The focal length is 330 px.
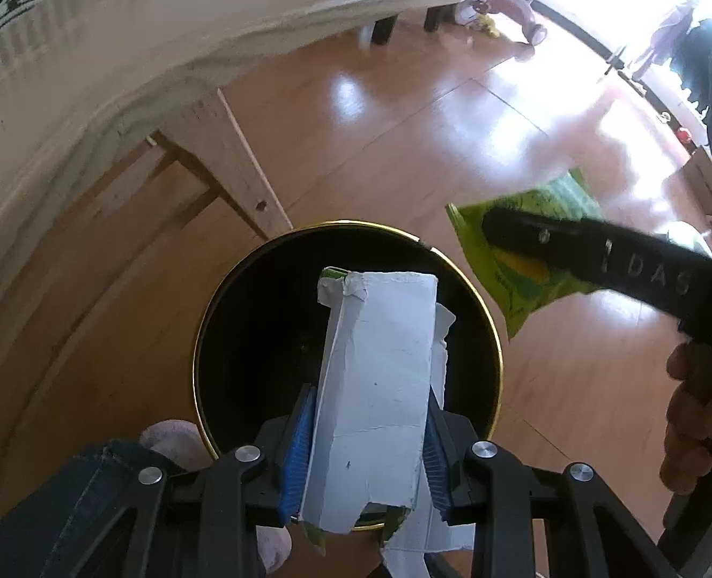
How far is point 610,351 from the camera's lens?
64.2 cm

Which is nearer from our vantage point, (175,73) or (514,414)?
(175,73)

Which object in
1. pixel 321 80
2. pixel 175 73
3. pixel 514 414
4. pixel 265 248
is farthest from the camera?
pixel 321 80

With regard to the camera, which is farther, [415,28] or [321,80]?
[415,28]

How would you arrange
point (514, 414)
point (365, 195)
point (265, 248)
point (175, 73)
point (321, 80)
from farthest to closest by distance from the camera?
1. point (321, 80)
2. point (365, 195)
3. point (514, 414)
4. point (265, 248)
5. point (175, 73)

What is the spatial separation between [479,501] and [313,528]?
57mm

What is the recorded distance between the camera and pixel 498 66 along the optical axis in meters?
1.043

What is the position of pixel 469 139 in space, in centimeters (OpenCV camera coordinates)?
(30.2, -40.5, 78.5)

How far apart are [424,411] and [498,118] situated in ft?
3.424

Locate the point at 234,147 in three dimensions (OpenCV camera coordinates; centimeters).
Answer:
(-9.7, -11.5, 23.6)

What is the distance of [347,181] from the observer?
657 mm

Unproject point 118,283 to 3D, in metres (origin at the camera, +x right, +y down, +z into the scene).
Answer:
(-0.241, -0.010, 0.273)

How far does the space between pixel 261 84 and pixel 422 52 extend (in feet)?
2.003

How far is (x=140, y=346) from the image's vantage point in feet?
1.579

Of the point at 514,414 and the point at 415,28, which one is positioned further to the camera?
the point at 415,28

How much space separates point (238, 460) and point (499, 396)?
23.4 centimetres

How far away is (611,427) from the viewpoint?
0.565 meters

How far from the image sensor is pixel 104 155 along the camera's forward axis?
0.067 m

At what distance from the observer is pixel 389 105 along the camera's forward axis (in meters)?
0.780

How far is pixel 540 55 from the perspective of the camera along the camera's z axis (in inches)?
49.88

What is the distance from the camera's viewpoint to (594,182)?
0.874m

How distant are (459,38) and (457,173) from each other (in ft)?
3.043

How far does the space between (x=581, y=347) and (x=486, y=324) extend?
0.561 meters
